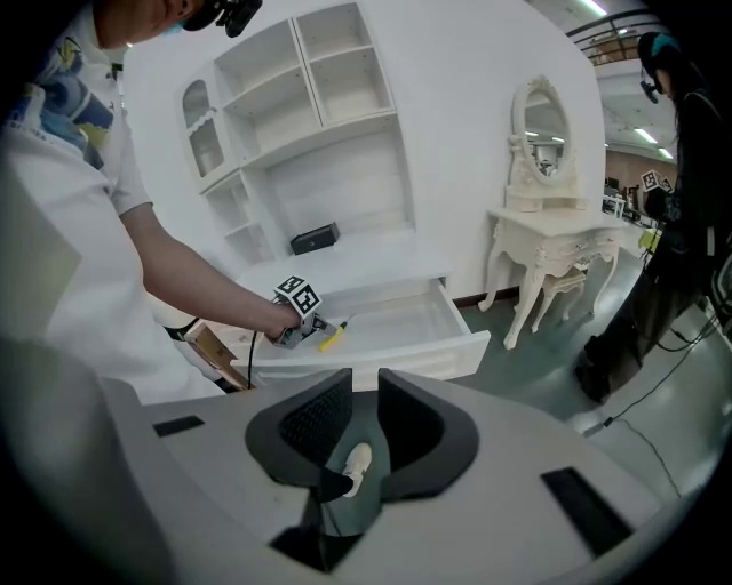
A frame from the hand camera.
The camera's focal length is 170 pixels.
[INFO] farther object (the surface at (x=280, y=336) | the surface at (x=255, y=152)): surface at (x=255, y=152)
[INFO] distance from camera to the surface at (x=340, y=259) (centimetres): 68.6
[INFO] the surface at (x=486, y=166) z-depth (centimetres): 73.6
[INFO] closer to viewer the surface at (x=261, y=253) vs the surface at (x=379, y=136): surface at (x=379, y=136)
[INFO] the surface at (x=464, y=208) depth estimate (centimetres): 88.6
